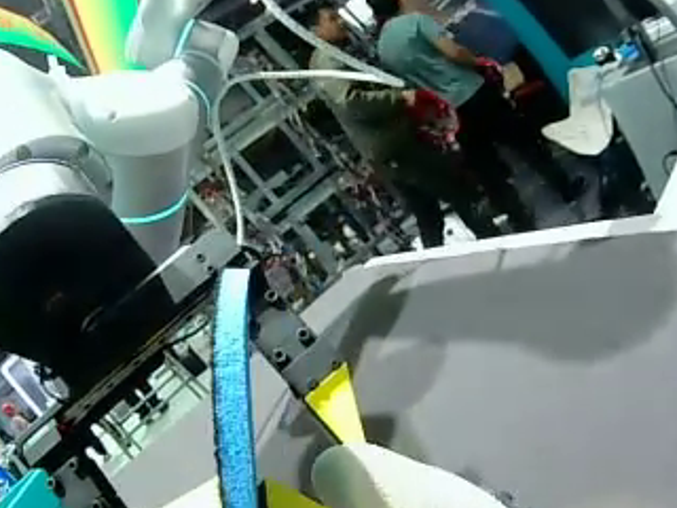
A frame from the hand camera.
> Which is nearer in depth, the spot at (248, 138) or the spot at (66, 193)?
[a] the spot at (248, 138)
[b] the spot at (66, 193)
b
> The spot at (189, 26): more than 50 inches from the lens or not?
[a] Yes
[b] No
b
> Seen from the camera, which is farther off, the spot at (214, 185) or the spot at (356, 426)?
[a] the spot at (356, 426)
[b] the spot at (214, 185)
b
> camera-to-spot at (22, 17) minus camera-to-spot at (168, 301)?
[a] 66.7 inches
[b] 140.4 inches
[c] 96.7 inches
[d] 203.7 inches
b
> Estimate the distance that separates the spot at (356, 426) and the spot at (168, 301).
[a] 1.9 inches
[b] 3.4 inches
b
